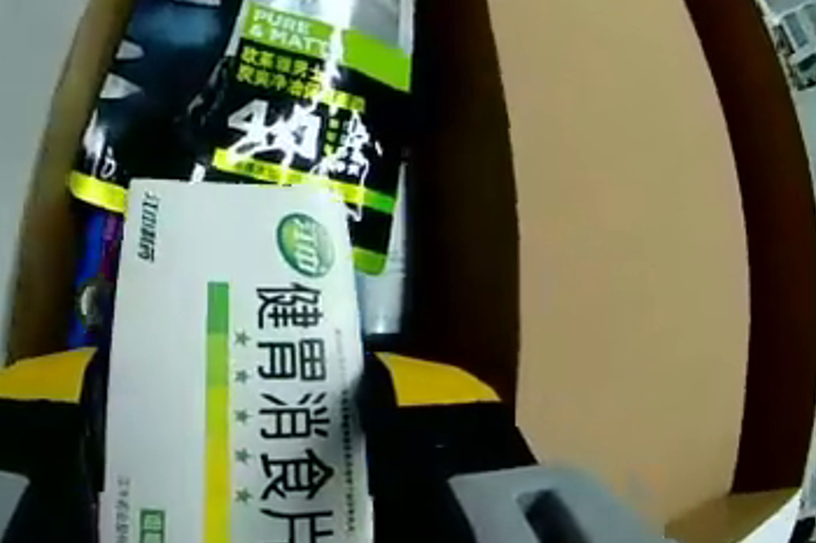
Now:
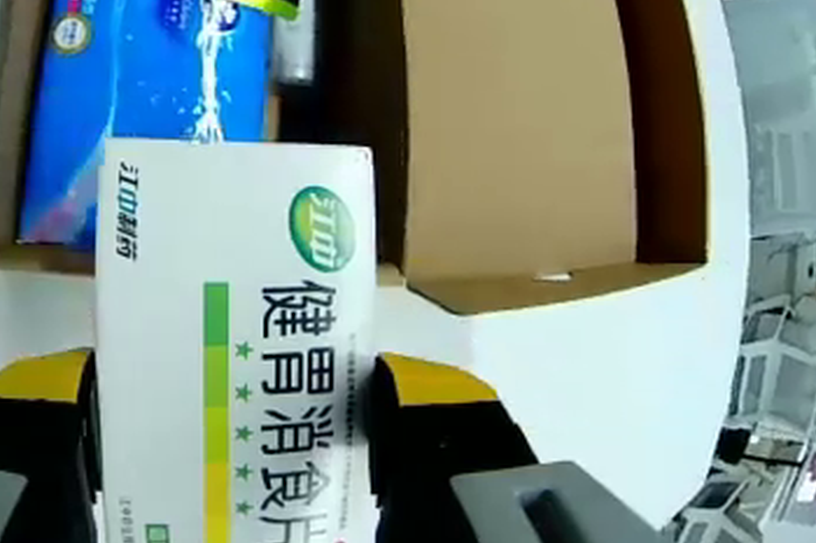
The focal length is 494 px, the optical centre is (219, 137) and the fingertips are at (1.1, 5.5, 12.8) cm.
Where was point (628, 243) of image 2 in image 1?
[727, 468]
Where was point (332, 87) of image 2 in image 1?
[426, 341]
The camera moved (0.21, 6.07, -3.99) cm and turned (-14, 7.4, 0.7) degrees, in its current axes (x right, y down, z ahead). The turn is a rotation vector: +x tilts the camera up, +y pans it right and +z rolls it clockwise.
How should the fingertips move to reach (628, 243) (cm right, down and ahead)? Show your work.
Match in image 1: (727, 468)
Lens distortion: too large to triangulate
Estimated depth: about 17.9 cm
Right of the camera: about 20.5 cm
Down from the camera: about 5.3 cm
From the fingertips = (right, down, depth) - fingertips = (20.5, 5.3, 17.9) - (1.1, 5.5, 12.8) = (19.4, -0.2, 5.1) cm
Between the fingers? no
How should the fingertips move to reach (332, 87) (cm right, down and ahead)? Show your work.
Match in image 1: (426, 341)
Lens distortion: too large to triangulate
Estimated depth: about 25.0 cm
Right of the camera = (x - centre x) * depth / focal length = (332 - 219) * 25.0 / 494 = 5.7 cm
Down from the camera = (y - centre y) * depth / focal length = (87 - 137) * 25.0 / 494 = -2.5 cm
From the fingertips = (right, down, depth) - fingertips = (5.7, -2.5, 25.0) - (1.1, 5.5, 12.8) = (4.6, -8.0, 12.2) cm
Between the fingers? no
